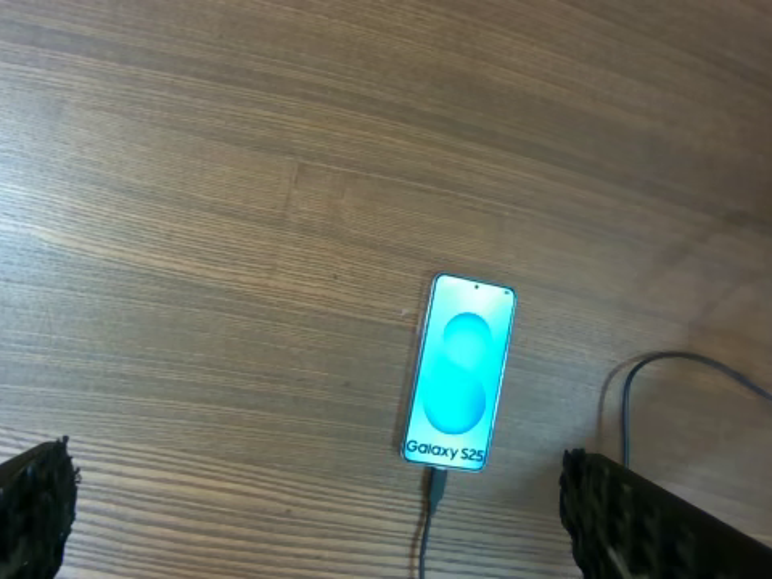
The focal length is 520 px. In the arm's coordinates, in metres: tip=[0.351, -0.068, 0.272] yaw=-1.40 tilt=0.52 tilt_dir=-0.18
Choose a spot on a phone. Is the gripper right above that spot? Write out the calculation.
Phone: pixel (468, 316)
Going straight down, the gripper lands at: (250, 350)
Gap right in the picture ≈ 0.166 m
Gap up in the picture ≈ 0.026 m
Picture right, in the arm's axes = (cos(yaw), sin(yaw)) = (cos(-1.40), sin(-1.40)) = (0.170, -0.985)
Picture up, in the arm's axes = (-sin(yaw), cos(yaw)) = (0.985, 0.170)
Move = gap right × picture right + gap up × picture up = 0.166 × (0.170, -0.985) + 0.026 × (0.985, 0.170) = (0.054, -0.159) m
New position = tip + move = (0.351, -0.068) + (0.054, -0.159) = (0.405, -0.227) m
Length of the move = √(0.054² + (-0.159)²) = 0.168 m
Lined up (within 0.02 m)? 0.168 ≥ 0.02, so no
